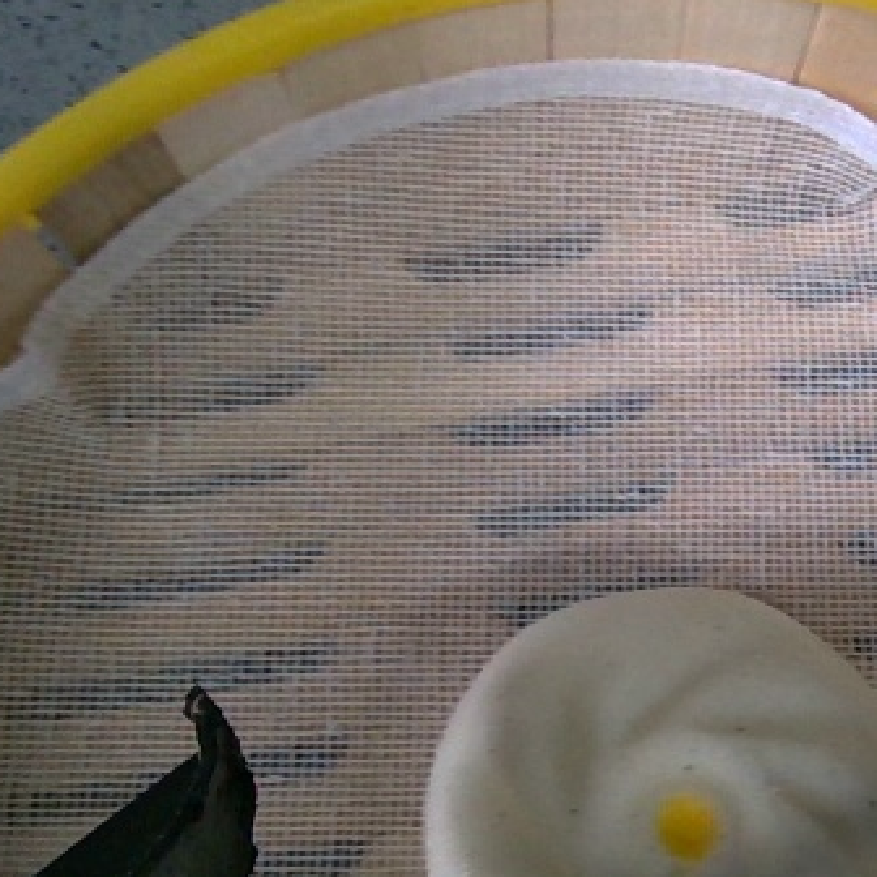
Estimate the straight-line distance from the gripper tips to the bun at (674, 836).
Looks like 6 mm.

